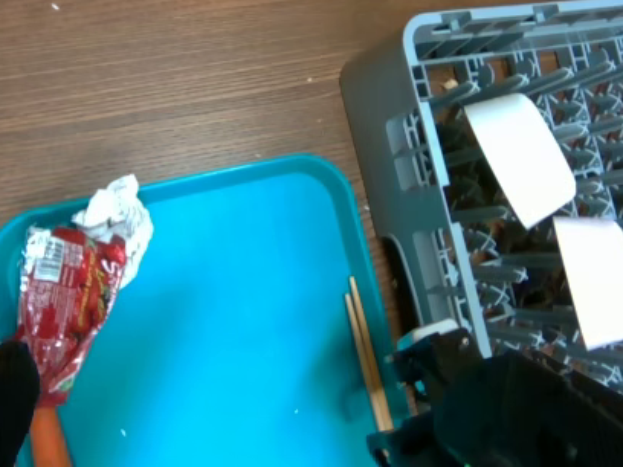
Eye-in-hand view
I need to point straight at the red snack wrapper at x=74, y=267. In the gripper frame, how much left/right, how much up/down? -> left: 14 centimetres / down: 13 centimetres
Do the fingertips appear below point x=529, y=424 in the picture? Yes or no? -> no
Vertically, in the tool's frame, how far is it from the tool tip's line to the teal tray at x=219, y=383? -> down: 24 centimetres
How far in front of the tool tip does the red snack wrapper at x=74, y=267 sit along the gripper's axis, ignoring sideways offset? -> approximately 22 centimetres
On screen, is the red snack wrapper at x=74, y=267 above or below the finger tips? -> above
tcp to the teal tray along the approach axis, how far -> approximately 22 centimetres
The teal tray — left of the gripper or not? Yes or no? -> yes
